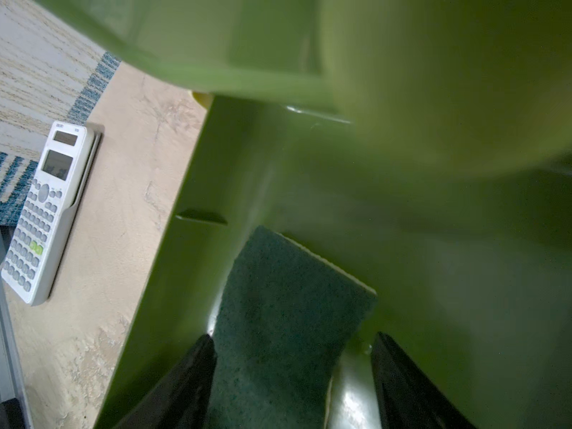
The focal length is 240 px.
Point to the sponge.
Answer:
(289, 292)

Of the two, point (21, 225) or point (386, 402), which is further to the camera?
point (21, 225)

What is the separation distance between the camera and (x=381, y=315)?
11.4cm

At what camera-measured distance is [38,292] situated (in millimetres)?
243

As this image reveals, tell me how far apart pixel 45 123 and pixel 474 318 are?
460 millimetres

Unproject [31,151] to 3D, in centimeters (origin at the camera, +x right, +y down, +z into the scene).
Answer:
(-32.8, -7.6, 32.2)

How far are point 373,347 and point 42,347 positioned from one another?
31.7cm

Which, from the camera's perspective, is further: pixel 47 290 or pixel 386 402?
pixel 47 290

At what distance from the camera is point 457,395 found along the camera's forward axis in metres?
0.098

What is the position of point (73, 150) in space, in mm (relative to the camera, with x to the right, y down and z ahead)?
(-215, -61, 251)

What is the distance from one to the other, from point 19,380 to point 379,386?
358 mm

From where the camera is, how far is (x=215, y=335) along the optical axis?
0.441 feet

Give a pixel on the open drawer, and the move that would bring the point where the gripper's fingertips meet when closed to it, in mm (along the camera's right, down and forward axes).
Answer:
(174,281), offset (-65, -16, 39)

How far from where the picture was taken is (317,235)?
0.435ft

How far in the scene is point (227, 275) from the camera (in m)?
0.153

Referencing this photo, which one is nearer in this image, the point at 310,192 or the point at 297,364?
the point at 297,364

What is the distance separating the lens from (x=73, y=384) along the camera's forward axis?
217mm

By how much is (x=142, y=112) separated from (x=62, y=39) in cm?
14.8

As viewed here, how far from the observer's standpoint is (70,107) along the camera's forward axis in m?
0.316
